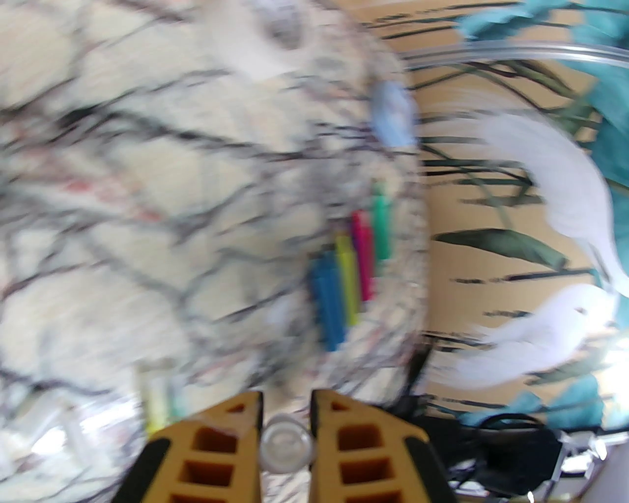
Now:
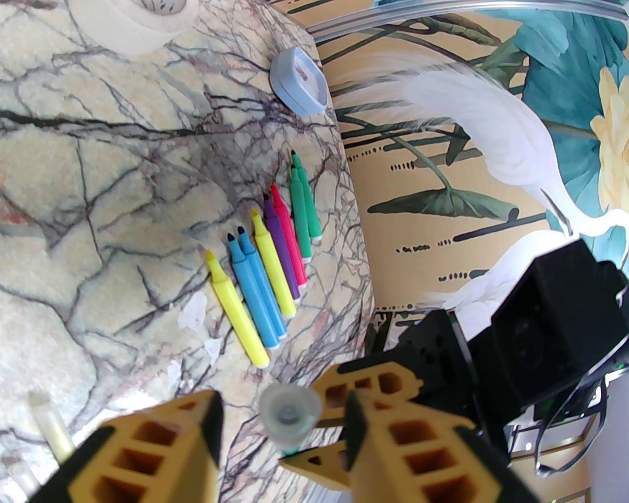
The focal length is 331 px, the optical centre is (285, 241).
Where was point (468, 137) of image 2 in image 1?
[534, 184]
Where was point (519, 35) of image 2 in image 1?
[591, 89]
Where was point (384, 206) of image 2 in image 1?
[449, 236]
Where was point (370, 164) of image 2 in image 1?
[443, 195]
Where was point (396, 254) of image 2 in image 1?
[451, 283]
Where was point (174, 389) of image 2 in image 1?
[247, 375]
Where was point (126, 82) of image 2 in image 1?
[248, 105]
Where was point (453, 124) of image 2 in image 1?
[523, 169]
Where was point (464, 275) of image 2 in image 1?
[507, 313]
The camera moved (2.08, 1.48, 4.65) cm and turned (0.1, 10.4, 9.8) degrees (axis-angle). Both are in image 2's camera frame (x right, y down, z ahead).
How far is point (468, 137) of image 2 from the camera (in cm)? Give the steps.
In image 1: (534, 184)
Lens distortion: too large to triangulate
Depth by eye ≈ 59.7 cm
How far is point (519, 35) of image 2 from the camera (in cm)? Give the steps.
In image 1: (591, 89)
Lens distortion: too large to triangulate
Depth by eye ≈ 46.1 cm
